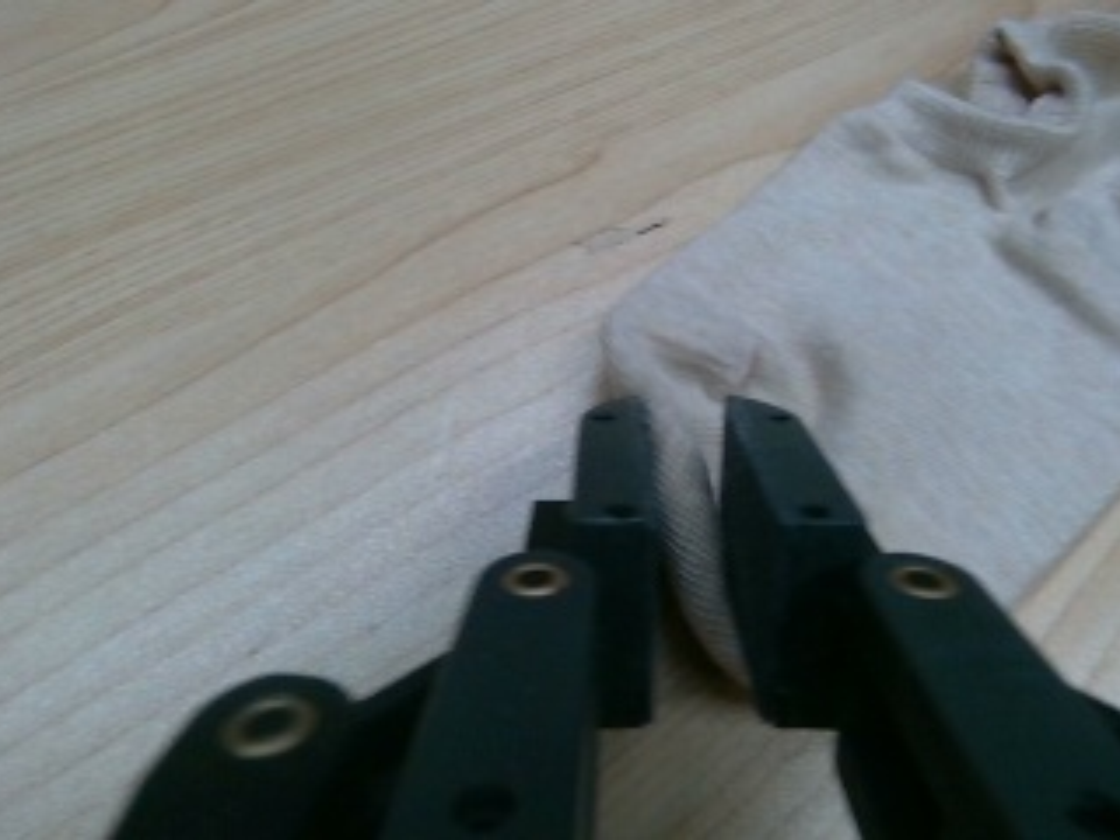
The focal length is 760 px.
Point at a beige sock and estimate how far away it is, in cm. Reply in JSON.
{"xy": [981, 288], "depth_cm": 13.0}
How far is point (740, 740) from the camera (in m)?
0.10
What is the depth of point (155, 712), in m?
0.10
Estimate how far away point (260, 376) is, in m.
0.12
